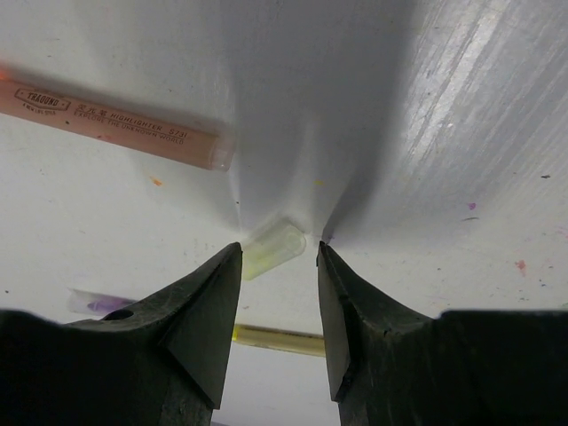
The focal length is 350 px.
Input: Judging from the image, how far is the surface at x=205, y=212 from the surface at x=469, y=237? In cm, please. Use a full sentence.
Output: The real-world distance between the surface at x=205, y=212 and the surface at x=469, y=237 is approximately 10.7 cm.
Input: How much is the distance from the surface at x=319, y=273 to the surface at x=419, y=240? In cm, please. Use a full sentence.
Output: Measured point to point, the surface at x=319, y=273 and the surface at x=419, y=240 are 4.4 cm apart.
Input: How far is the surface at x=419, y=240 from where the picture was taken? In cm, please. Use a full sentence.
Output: The camera sees the surface at x=419, y=240 at a depth of 13.8 cm.
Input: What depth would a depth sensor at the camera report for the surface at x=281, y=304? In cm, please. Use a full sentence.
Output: The surface at x=281, y=304 is at a depth of 20.4 cm.
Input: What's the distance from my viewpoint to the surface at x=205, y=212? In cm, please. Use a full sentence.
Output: In camera coordinates, the surface at x=205, y=212 has a depth of 15.1 cm.
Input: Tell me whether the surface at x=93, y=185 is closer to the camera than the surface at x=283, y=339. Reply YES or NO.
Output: YES
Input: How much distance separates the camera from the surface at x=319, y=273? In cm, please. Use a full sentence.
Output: The surface at x=319, y=273 lies at roughly 15.2 cm from the camera.
